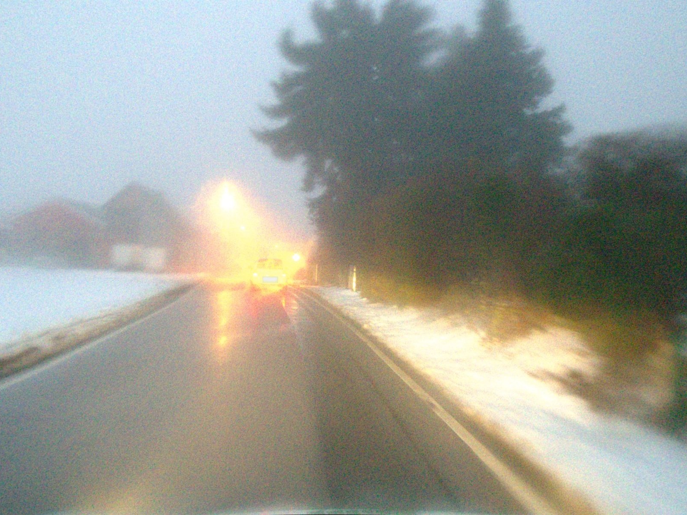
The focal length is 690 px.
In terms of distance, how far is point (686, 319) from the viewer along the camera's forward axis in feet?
26.0

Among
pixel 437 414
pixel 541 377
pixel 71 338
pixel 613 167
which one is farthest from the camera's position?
pixel 71 338

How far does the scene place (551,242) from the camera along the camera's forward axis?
826cm

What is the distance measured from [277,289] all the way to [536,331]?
66.0ft

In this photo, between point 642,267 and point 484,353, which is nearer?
point 642,267

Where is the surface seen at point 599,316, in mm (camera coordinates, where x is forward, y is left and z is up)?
(7735, -2826, -617)

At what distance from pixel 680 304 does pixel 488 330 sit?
358cm

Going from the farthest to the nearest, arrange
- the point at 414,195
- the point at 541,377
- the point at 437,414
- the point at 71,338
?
the point at 414,195 → the point at 71,338 → the point at 541,377 → the point at 437,414

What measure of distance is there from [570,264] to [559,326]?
246cm

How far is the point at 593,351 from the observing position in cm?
833

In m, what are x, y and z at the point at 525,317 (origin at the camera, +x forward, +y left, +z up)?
(10.94, -2.84, -0.89)

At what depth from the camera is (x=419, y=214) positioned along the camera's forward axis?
14.1 metres

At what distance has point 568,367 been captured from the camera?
28.7 ft

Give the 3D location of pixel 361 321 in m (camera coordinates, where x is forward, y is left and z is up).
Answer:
(16.79, -0.43, -1.48)

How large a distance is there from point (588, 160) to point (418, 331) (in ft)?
17.4

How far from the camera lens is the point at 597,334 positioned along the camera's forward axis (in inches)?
312

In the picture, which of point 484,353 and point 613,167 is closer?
point 613,167

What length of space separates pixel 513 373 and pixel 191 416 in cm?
438

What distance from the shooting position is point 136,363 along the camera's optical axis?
9529 mm

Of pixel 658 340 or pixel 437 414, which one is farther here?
pixel 658 340

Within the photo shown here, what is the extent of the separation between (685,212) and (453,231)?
15.6ft

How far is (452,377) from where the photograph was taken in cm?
884

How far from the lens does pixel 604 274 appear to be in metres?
7.80
